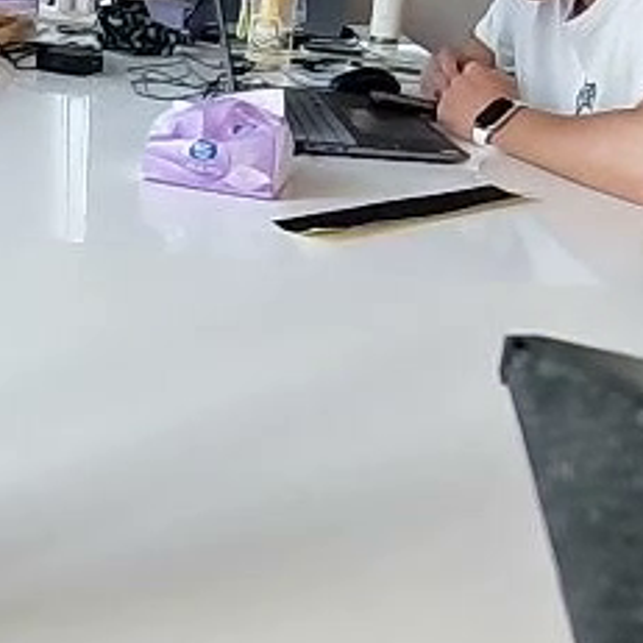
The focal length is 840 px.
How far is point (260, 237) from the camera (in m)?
0.617
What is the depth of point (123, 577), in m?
0.296
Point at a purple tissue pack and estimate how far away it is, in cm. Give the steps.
Location: (226, 146)
Opposite edges: (148, 144), (290, 144)
Apparent size = 290 - 148 = 142 px
Physical size ~ 12.0 cm
Distance from the camera = focal length * physical size / apparent size = 840 * 12.0 / 142 = 71.0 cm
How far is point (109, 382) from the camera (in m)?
0.416
